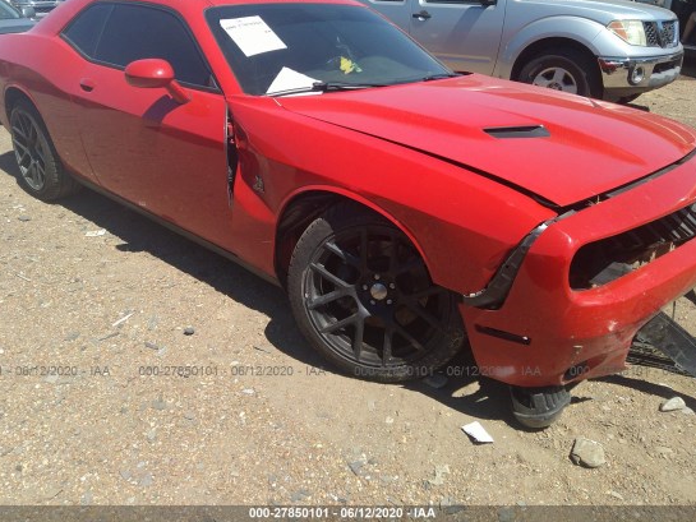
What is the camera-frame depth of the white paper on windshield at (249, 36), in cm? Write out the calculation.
Edge pixels: (219, 20), (286, 47)
Physical span parallel to the image plane ≈ 36.2 cm
Span in pixels = √((286 − 219)² + (47 − 20)²) = 72 px
Focal length ≈ 620 px
Distance = focal length × physical span ÷ span in pixels = 620 × 36.2 ÷ 72 = 311.7 cm
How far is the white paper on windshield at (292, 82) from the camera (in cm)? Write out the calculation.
Edge pixels: (272, 80), (318, 80)
Physical span parallel to the image plane ≈ 22.1 cm
Span in pixels = 318 − 272 = 46 px
Distance = focal length × physical span ÷ span in pixels = 620 × 22.1 ÷ 46 = 297.9 cm
